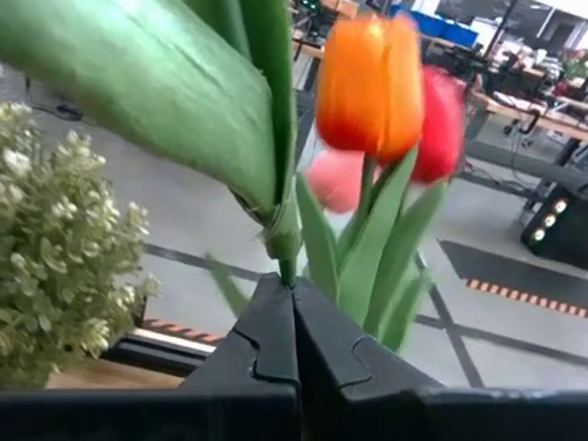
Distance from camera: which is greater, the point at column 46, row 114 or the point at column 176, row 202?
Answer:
point at column 46, row 114
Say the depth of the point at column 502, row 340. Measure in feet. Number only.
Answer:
7.1
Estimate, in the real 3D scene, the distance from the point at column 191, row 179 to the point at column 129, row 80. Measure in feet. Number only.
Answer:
8.3
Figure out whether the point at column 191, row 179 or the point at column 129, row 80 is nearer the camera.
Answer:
point at column 129, row 80
